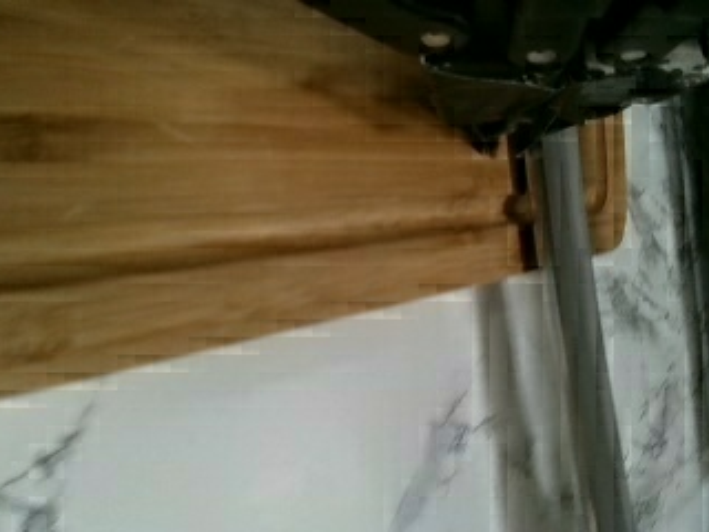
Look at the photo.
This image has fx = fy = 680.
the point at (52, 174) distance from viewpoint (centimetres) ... 11
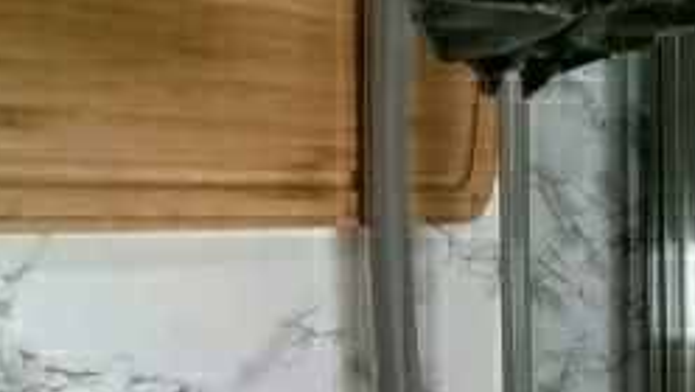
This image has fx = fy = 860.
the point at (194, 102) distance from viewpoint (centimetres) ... 31
